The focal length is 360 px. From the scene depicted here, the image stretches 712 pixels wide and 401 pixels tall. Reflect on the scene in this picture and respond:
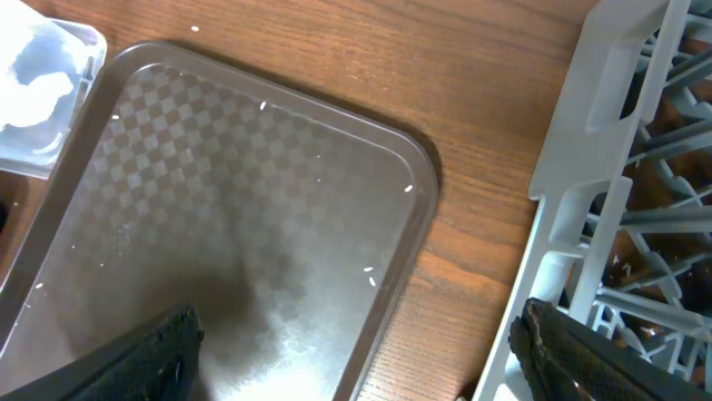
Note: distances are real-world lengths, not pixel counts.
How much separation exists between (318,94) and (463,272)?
0.18m

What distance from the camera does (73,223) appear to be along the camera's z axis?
307mm

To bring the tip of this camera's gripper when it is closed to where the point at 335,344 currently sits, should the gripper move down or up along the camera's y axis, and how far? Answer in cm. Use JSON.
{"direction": "down", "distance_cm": 7.5}

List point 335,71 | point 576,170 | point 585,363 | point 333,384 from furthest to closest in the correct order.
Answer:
1. point 335,71
2. point 333,384
3. point 576,170
4. point 585,363

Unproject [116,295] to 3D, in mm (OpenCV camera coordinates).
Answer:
(-196, 80, 297)

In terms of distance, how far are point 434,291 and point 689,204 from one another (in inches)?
6.86

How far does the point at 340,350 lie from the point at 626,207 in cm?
23.2

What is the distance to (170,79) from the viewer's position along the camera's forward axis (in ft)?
1.02

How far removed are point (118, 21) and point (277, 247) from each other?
0.26m

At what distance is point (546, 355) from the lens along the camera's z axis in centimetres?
8.2

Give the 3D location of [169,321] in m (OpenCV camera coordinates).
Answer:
(-0.041, 0.027, 0.080)

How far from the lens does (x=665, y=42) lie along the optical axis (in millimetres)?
172

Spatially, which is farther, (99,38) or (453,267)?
(99,38)

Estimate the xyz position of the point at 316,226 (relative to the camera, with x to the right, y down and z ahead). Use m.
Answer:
(-0.028, 0.022, 0.283)

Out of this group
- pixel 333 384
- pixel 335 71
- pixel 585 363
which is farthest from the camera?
pixel 335 71

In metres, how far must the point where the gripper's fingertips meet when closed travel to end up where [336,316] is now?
0.19

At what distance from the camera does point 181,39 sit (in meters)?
0.32

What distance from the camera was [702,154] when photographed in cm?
24.8

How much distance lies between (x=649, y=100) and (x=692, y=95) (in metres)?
0.12

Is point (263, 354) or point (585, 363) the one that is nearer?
point (585, 363)

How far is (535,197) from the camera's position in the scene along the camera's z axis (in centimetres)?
25.2

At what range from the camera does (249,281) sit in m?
0.28

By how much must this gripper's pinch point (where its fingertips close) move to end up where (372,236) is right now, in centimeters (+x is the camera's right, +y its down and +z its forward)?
(1.5, -0.6, 18.2)

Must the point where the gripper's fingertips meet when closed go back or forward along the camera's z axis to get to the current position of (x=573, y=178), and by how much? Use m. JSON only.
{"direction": "forward", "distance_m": 0.110}

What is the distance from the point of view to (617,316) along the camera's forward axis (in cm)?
23.4

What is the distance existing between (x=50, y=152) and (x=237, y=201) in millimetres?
173

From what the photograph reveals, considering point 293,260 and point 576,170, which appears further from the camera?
point 293,260
